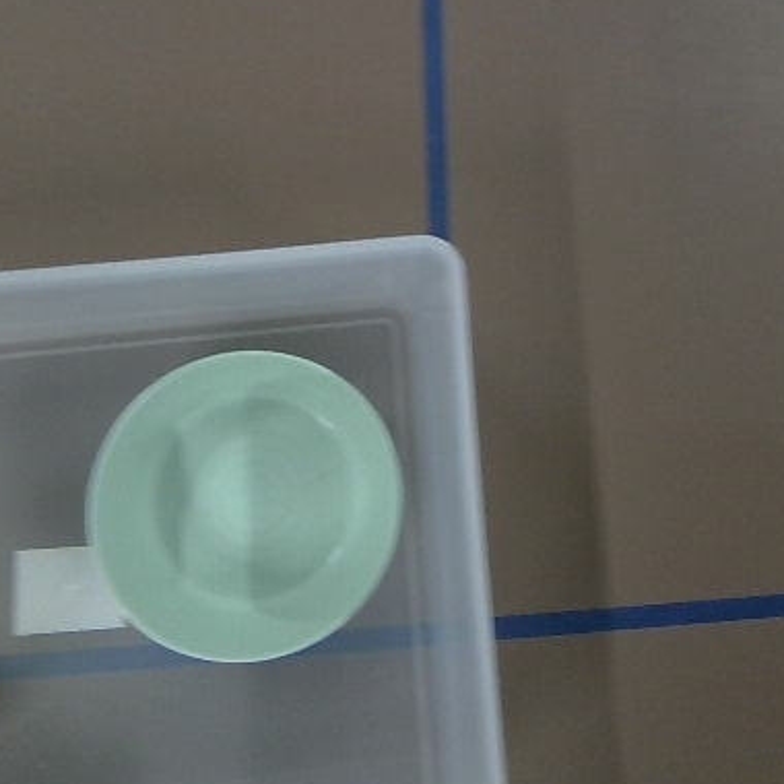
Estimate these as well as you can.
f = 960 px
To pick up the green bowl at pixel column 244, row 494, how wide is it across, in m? 0.121 metres.
